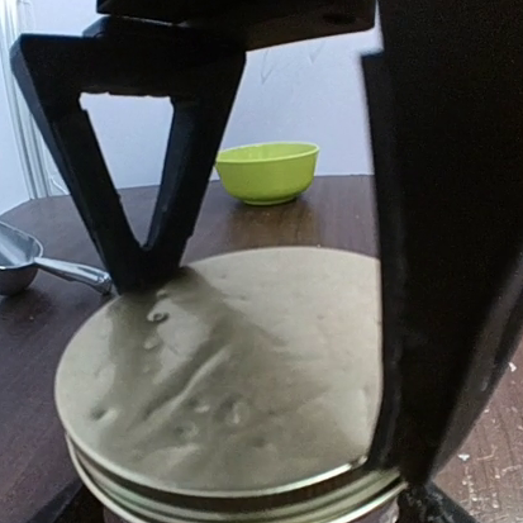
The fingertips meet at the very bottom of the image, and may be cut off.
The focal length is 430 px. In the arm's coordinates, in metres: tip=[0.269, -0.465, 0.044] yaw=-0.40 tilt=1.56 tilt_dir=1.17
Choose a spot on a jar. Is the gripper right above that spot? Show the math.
Jar: pixel (219, 391)
Where the gripper would land: (250, 504)
Offset right in the picture ≈ 0.000 m
Offset up in the picture ≈ -0.008 m (measured in the arm's xy plane; from this camera angle, the point appears above the landing spot)
Picture right, in the arm's axes = (cos(yaw), sin(yaw)) = (cos(-0.40), sin(-0.40)) = (0.921, -0.389)
Picture up, in the arm's axes = (-sin(yaw), cos(yaw)) = (0.389, 0.921)
Move = offset right × picture right + offset up × picture up = 0.000 × (0.921, -0.389) + (-0.008) × (0.389, 0.921) = (-0.003, -0.007) m
Target = tip + move = (0.269, -0.465) + (-0.003, -0.007) = (0.266, -0.472) m
Length of the move = √((-0.003)² + (-0.007)²) = 0.008 m
Lined up (within 0.02 m)? 0.008 < 0.02, so yes
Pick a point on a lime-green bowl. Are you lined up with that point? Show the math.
Lime-green bowl: pixel (262, 175)
Where the gripper would land: (250, 504)
Offset right in the picture ≈ 0.014 m
Offset up in the picture ≈ 0.345 m
Picture right, in the arm's axes = (cos(yaw), sin(yaw)) = (cos(-0.40), sin(-0.40)) = (0.921, -0.389)
Picture up, in the arm's axes = (-sin(yaw), cos(yaw)) = (0.389, 0.921)
Move = offset right × picture right + offset up × picture up = 0.014 × (0.921, -0.389) + 0.345 × (0.389, 0.921) = (0.147, 0.312) m
Target = tip + move = (0.269, -0.465) + (0.147, 0.312) = (0.416, -0.153) m
Length of the move = √(0.147² + 0.312²) = 0.345 m
Lined up (within 0.02 m)? 0.345 ≥ 0.02, so no
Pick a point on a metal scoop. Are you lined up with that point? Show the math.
Metal scoop: pixel (12, 267)
Where the gripper would land: (250, 504)
Offset right in the picture ≈ -0.171 m
Offset up in the picture ≈ 0.189 m
Picture right, in the arm's axes = (cos(yaw), sin(yaw)) = (cos(-0.40), sin(-0.40)) = (0.921, -0.389)
Picture up, in the arm's axes = (-sin(yaw), cos(yaw)) = (0.389, 0.921)
Move = offset right × picture right + offset up × picture up = -0.171 × (0.921, -0.389) + 0.189 × (0.389, 0.921) = (-0.084, 0.241) m
Target = tip + move = (0.269, -0.465) + (-0.084, 0.241) = (0.185, -0.224) m
Length of the move = √((-0.084)² + 0.241²) = 0.255 m
Lined up (within 0.02 m)? 0.255 ≥ 0.02, so no
